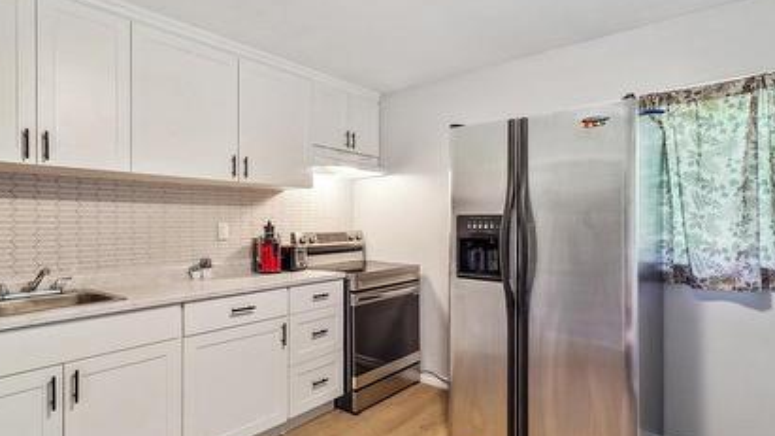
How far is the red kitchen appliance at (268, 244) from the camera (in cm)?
303.5
